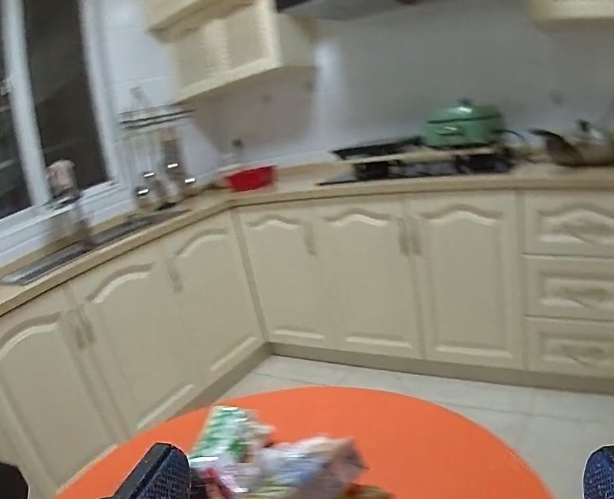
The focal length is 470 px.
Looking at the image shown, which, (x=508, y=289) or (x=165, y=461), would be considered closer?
(x=165, y=461)

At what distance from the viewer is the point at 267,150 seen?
8.763ft

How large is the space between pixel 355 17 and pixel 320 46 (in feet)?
0.85

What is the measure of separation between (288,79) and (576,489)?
7.561ft

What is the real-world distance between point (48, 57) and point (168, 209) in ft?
3.53

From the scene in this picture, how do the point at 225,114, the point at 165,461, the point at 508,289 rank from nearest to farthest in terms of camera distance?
the point at 165,461 < the point at 508,289 < the point at 225,114

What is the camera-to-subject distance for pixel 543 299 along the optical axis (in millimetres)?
1470

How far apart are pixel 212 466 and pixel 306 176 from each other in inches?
72.10

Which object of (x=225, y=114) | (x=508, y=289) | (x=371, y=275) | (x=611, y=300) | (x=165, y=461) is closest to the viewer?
(x=165, y=461)

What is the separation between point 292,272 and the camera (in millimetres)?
2084

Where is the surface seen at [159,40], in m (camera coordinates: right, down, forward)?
(-0.879, -1.222, 2.468)

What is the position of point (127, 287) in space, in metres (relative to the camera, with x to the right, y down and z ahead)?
(-0.684, 0.125, 1.705)

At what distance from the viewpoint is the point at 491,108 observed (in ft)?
5.37

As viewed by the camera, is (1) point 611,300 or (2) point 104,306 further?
(2) point 104,306

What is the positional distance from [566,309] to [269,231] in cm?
126.8

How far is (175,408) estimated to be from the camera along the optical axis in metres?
1.84

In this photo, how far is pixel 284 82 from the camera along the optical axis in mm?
2481

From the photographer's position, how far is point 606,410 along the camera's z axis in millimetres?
1356

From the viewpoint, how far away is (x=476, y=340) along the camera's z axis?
1672 mm

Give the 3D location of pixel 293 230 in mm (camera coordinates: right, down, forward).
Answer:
(-58, -82, 2008)

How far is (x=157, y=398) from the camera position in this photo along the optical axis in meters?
1.77

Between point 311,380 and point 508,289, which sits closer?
point 508,289

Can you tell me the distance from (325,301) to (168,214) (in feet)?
2.69
